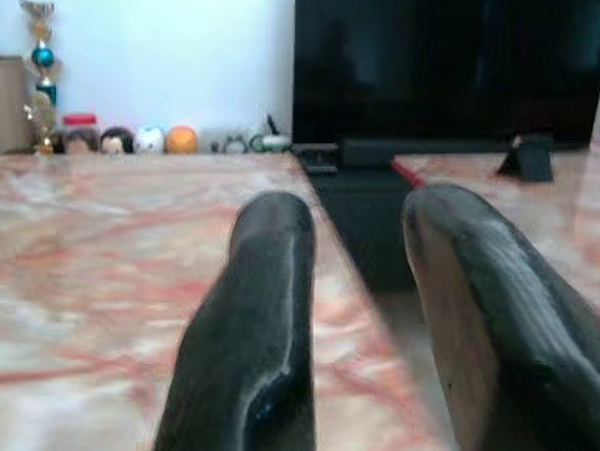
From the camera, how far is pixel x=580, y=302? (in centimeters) Maybe 6.5 cm.
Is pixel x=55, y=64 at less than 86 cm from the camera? No.
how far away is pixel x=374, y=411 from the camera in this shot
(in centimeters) It's roughly 31.4 cm from the lens.
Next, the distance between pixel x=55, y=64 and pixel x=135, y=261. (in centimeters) Around 125.2 cm.
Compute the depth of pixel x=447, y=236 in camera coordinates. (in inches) Estimated at 3.1 in.
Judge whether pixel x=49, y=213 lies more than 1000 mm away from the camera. No.
